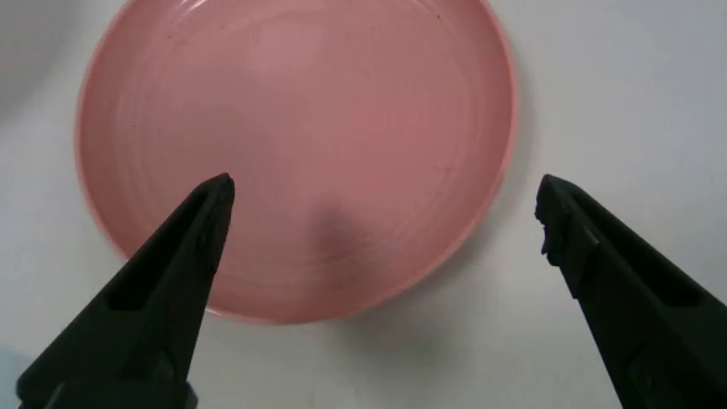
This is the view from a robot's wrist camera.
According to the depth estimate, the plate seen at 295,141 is 6.9 inches from the camera.
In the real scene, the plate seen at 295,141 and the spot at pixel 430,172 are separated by 2.3 inches, point to point.
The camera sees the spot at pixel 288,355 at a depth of 5.8 inches.
